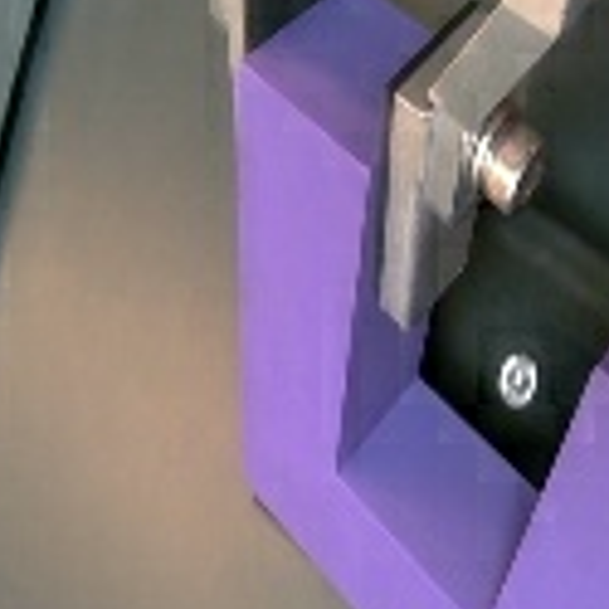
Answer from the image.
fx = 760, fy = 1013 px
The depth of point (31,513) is 29.4 cm.
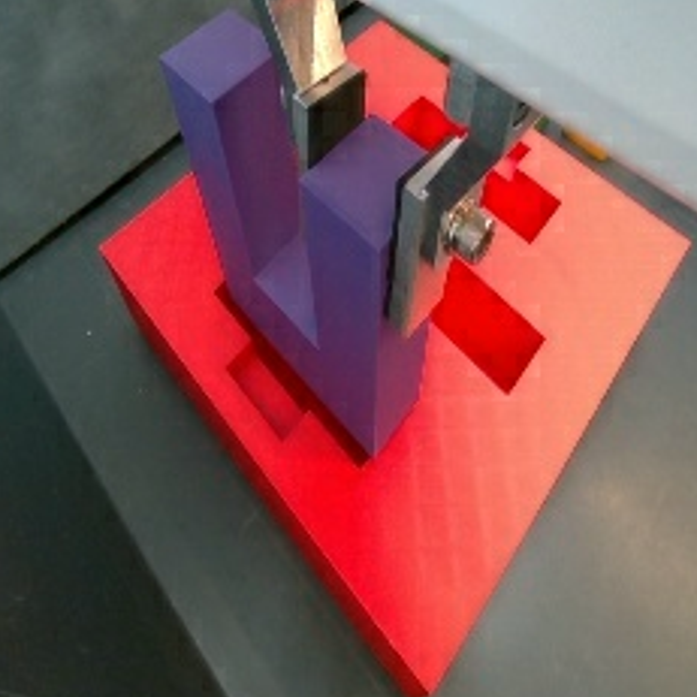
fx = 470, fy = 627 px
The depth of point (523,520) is 19.6 cm.
